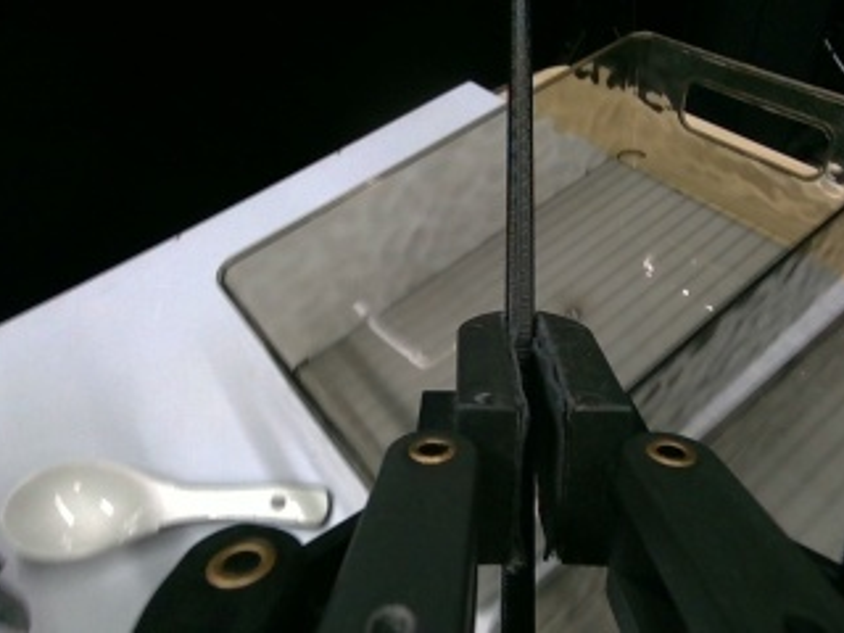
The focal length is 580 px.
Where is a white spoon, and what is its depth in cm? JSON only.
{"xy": [85, 507], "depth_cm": 24.5}
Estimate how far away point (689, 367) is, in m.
0.19
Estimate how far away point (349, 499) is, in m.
0.24
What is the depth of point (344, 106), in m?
0.51
